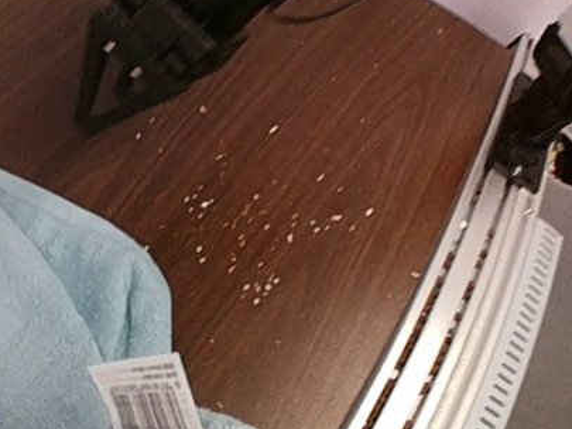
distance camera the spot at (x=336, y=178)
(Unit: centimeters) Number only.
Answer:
43.0
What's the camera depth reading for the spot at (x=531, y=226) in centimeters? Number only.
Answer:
45.5
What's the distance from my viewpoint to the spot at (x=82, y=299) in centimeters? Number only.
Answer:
31.9
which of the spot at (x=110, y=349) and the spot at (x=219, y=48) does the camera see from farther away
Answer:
spot at (x=110, y=349)
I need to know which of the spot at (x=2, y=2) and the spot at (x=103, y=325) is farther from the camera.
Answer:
spot at (x=2, y=2)
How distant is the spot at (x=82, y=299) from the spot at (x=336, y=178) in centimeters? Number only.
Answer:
24.2
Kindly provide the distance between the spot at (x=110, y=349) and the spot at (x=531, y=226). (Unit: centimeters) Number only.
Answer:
41.6
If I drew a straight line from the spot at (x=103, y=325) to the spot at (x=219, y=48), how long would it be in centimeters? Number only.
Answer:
20.0
